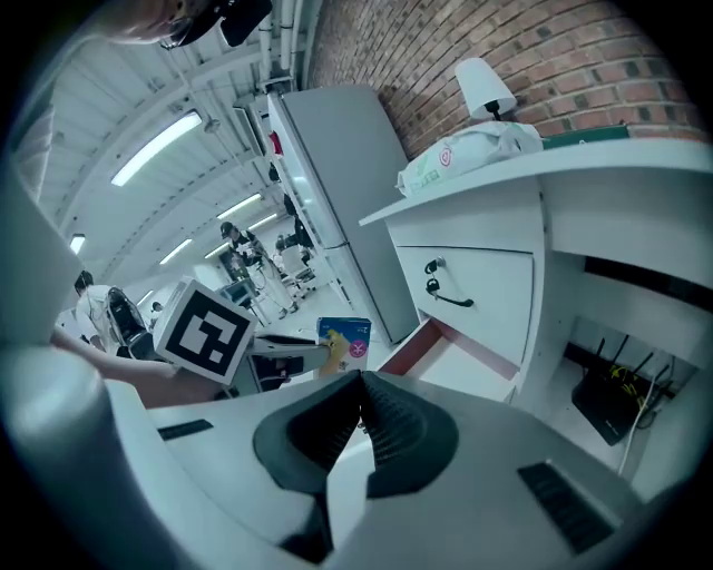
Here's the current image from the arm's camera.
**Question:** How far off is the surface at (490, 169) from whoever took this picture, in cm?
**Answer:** 9.2 centimeters

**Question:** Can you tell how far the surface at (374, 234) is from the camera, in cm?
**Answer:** 79.4 centimeters

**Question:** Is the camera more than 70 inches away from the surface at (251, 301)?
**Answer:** yes

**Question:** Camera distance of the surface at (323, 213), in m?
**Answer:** 0.699 meters

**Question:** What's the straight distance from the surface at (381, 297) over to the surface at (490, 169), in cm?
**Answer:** 80.1 centimeters

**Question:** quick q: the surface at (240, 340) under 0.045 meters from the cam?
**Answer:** no

